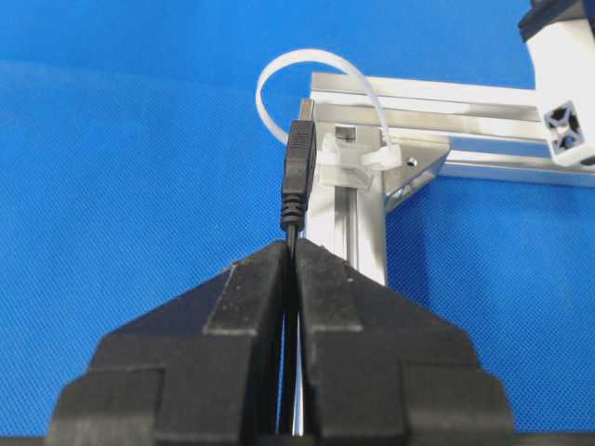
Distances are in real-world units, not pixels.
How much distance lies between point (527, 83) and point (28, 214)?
0.230 m

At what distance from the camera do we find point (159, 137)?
10.38 inches

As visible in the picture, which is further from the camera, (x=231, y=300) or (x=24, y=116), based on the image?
(x=24, y=116)

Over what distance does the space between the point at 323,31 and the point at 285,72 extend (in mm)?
34

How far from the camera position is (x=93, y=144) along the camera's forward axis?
262 millimetres

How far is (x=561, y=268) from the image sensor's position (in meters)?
0.232

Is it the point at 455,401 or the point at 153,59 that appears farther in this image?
the point at 153,59

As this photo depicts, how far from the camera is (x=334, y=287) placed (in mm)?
104

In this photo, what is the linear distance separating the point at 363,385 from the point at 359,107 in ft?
0.579

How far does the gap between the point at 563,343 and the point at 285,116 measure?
14.5 cm

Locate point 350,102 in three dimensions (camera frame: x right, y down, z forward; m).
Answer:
(0.022, -0.051, 0.238)

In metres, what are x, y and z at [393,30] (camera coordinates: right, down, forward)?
(0.050, -0.101, 0.302)

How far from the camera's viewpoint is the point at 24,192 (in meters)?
0.251

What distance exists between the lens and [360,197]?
21.0 cm

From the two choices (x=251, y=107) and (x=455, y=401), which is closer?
(x=455, y=401)

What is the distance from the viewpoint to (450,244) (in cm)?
23.7

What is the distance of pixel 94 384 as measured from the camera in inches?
2.78
